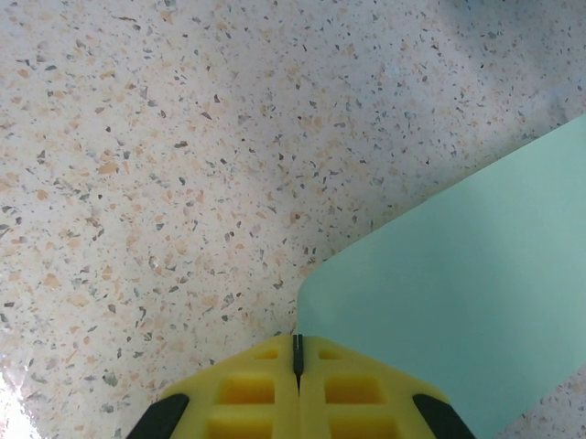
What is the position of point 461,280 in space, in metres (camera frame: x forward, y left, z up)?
(0.140, -0.066, -0.023)

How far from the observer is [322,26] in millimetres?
149

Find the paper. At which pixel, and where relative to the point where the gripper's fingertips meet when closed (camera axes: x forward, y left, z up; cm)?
(458, 303), offset (4.6, -6.2, 0.3)

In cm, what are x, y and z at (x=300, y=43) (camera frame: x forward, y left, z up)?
(14.5, -0.3, 7.3)

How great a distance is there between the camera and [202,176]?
12.4cm

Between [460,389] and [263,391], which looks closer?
[263,391]

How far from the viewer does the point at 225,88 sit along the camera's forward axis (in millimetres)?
132

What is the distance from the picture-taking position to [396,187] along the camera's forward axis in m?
0.148

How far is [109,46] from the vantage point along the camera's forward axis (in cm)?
12.1

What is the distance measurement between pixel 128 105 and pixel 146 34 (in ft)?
0.092

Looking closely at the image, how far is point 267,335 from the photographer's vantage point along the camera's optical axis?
12.3cm

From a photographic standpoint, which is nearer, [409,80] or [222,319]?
[222,319]

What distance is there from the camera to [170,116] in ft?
0.406

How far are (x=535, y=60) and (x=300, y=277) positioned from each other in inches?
6.89

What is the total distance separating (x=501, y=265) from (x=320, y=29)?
12.4 centimetres

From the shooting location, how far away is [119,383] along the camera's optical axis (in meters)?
0.107

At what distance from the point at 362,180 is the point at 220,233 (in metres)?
0.060

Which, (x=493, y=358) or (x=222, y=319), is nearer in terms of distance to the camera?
(x=222, y=319)
